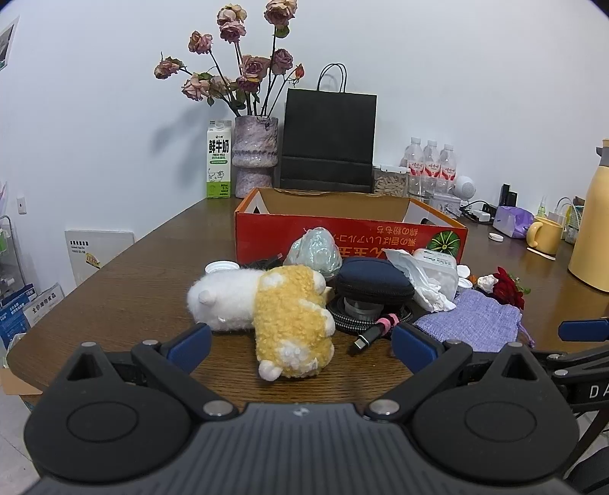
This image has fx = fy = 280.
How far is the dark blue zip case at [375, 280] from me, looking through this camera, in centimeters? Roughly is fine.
Around 24 cm.

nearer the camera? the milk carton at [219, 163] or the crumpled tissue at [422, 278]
The crumpled tissue.

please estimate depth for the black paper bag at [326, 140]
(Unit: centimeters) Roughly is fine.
Around 74 cm.

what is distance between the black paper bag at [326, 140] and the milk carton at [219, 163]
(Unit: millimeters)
Around 316 mm.

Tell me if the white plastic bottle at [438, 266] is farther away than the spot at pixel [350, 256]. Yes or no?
No.

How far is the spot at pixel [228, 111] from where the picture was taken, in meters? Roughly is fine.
Around 0.81 m.

